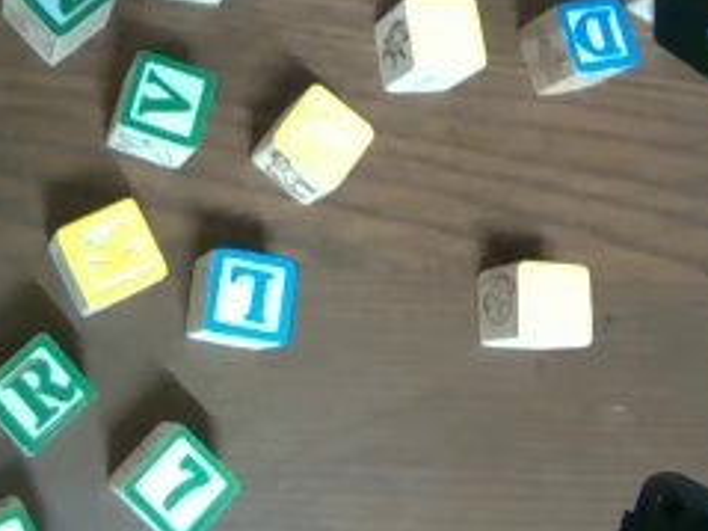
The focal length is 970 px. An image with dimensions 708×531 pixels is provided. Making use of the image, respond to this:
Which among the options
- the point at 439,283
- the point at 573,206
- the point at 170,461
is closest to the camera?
the point at 170,461

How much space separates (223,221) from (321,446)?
0.092 metres

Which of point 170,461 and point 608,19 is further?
point 608,19

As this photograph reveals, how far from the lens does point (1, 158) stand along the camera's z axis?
0.339 meters

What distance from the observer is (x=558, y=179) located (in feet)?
1.407

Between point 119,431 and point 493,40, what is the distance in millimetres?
227

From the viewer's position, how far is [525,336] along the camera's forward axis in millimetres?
377

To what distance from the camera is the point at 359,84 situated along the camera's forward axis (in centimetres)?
40.0

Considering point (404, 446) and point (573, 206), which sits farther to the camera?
point (573, 206)

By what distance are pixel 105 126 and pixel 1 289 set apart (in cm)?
7.4

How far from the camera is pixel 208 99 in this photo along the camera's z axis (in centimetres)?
34.2

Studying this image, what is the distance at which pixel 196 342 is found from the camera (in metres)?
0.359

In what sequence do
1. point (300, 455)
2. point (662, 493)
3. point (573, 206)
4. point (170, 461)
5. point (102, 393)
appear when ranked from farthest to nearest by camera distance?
point (573, 206) > point (300, 455) > point (102, 393) > point (170, 461) > point (662, 493)

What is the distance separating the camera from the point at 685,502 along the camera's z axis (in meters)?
0.097

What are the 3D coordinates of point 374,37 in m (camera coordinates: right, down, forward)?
(0.008, -0.095, 0.405)

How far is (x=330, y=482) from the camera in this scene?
1.219 ft

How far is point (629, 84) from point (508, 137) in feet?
0.219

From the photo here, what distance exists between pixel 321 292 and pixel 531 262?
9.2cm

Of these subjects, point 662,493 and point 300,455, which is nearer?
point 662,493

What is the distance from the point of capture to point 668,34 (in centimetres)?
23.1

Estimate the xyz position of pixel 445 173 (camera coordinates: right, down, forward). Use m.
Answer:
(0.036, -0.038, 0.409)

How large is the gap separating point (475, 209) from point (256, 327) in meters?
0.119

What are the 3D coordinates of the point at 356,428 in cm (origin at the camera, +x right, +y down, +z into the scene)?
(-0.1, 6.1, 37.9)
